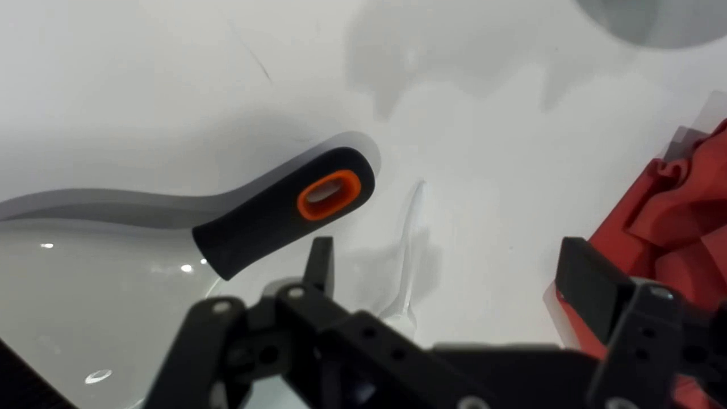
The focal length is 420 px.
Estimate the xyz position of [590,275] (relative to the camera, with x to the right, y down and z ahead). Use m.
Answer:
(0.074, 0.023, 0.138)

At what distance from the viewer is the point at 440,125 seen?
0.824 ft

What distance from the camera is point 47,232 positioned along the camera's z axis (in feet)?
0.689

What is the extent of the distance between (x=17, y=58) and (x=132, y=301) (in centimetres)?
13.4

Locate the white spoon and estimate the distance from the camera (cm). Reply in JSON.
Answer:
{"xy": [406, 262], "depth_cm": 28.5}

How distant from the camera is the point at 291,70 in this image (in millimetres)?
228

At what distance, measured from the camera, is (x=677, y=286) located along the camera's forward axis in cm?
27.9

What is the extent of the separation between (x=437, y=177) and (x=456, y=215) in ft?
0.103

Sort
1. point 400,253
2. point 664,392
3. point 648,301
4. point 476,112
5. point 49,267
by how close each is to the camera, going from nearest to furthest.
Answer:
point 664,392
point 648,301
point 49,267
point 476,112
point 400,253

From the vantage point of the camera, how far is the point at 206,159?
23.8 centimetres

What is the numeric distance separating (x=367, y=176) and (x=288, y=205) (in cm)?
4.6

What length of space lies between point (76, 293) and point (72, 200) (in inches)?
2.13

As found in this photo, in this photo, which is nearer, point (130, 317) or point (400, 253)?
point (130, 317)

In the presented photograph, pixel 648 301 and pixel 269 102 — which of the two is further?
pixel 269 102

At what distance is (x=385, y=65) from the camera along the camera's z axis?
0.767 ft

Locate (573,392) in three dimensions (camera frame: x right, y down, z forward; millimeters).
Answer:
(41, 37, 83)

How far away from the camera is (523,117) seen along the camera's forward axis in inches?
10.12

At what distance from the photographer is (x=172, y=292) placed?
0.738 ft
